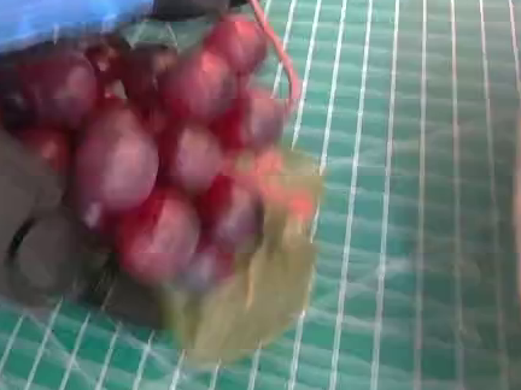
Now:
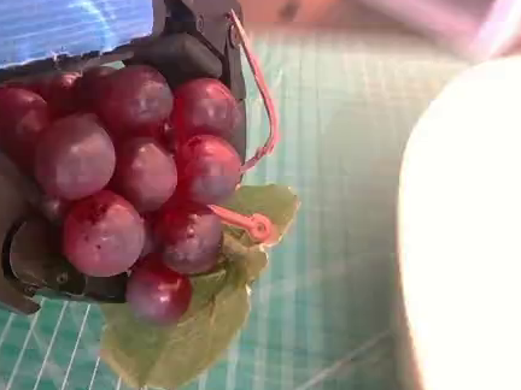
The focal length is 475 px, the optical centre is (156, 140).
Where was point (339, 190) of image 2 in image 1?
[435, 24]
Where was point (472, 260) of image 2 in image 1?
out of view
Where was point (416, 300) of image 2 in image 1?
out of view
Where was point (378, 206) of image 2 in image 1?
[492, 44]
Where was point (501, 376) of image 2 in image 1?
out of view
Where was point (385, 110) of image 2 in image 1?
out of view
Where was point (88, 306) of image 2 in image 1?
hidden
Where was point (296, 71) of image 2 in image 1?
out of view
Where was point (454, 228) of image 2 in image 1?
out of view
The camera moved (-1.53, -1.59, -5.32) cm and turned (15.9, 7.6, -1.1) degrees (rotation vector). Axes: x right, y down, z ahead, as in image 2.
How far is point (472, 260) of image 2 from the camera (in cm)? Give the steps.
Same point in image 1: out of view, so can't triangulate
Depth ≈ 20.0 cm
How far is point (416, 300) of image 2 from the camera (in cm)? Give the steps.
Same point in image 1: out of view, so can't triangulate
Depth ≈ 13.1 cm
